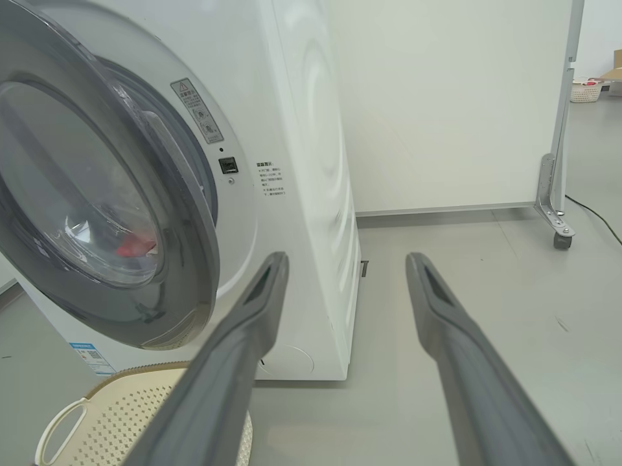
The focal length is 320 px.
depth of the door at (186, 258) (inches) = 13.0
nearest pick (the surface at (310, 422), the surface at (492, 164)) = surface at (310, 422)
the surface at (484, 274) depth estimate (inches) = 30.2
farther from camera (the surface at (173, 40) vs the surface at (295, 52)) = surface at (295, 52)
